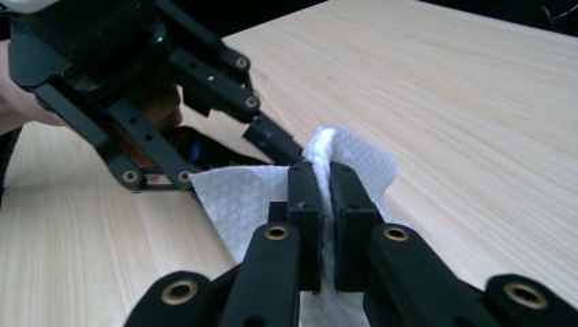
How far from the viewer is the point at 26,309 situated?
0.623 ft

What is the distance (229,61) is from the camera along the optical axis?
0.515ft

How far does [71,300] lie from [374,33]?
1.423 feet

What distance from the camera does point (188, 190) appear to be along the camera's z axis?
142mm

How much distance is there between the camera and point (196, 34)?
152mm

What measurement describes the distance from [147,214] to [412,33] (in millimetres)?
387

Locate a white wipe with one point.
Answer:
[372,169]

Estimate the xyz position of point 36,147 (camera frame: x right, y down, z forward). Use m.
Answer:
(-0.275, -0.017, 0.320)

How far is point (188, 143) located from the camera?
180 millimetres

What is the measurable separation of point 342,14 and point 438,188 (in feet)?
1.208

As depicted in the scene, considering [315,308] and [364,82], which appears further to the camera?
[364,82]

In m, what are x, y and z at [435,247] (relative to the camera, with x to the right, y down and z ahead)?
(0.092, 0.053, 0.185)

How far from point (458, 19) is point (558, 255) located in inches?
13.91

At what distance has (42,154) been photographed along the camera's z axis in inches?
12.18

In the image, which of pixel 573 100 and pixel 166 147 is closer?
pixel 166 147

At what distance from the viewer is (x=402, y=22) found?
0.423 meters

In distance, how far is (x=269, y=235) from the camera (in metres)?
0.067

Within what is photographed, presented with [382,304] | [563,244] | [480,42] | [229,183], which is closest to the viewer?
[382,304]
